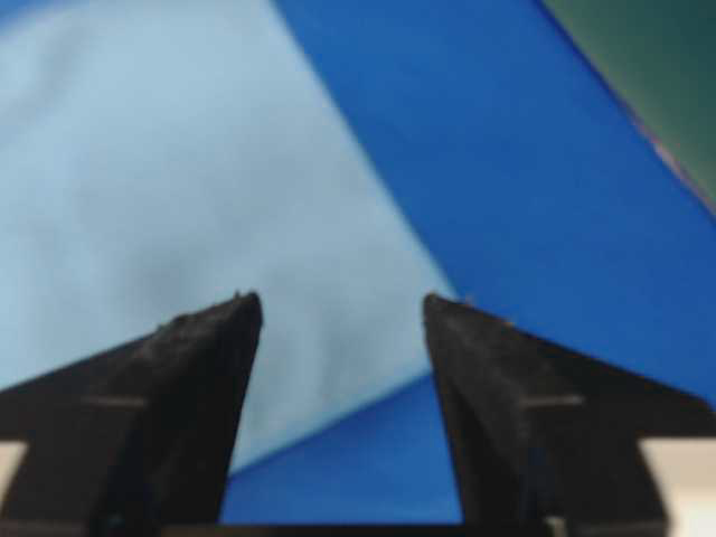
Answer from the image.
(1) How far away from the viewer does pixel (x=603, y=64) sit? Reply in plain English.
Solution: 38.4cm.
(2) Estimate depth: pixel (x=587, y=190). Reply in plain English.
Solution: Maybe 34.1cm.
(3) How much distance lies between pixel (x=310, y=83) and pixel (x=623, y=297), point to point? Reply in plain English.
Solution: Roughly 19.9cm in a straight line.
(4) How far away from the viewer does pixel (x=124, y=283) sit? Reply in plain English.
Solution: It's roughly 34.4cm from the lens.
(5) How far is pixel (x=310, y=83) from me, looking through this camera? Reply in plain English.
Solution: Roughly 39.7cm.
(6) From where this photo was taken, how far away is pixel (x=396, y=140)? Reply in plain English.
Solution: Somewhere near 37.0cm.
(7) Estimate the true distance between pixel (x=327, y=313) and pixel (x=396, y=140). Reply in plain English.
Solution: Approximately 10.2cm.
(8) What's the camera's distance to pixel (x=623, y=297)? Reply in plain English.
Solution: It's about 31.3cm away.
